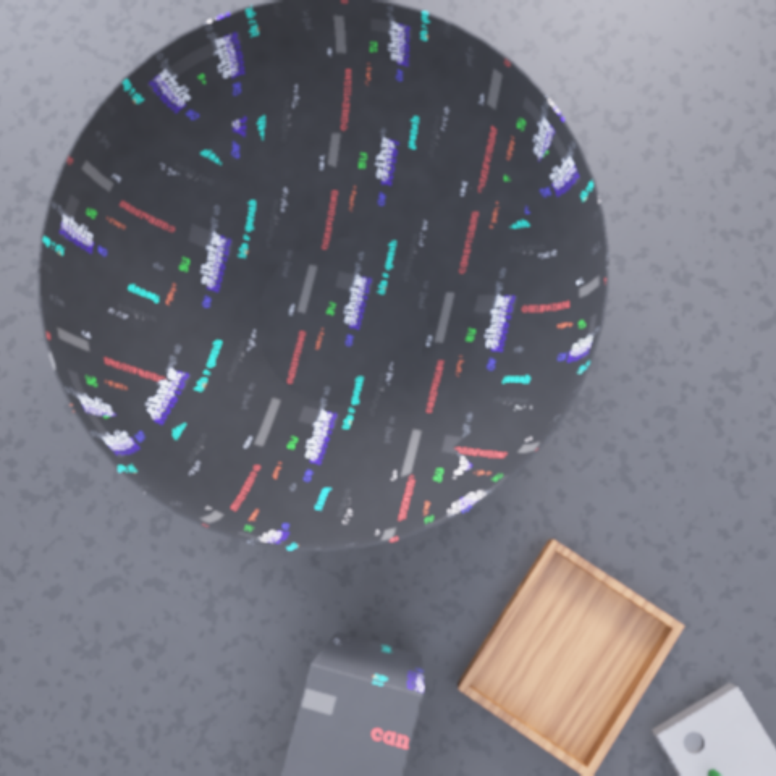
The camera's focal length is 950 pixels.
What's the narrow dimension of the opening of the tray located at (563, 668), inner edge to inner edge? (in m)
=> 0.073
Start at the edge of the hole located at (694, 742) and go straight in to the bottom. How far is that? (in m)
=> 0.006
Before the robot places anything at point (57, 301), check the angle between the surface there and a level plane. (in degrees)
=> 86
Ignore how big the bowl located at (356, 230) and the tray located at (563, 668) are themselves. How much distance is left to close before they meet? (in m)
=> 0.068
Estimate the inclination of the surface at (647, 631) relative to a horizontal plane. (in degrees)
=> 0
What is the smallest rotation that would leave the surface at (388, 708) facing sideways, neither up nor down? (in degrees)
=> 90
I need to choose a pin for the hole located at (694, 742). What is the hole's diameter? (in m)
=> 0.011
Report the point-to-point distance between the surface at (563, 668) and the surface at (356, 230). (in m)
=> 0.271
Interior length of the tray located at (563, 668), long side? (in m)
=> 0.085
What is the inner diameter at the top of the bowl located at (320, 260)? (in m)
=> 0.255
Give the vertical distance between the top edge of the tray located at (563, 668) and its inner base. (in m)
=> 0.014
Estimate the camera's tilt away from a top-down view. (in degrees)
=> 9
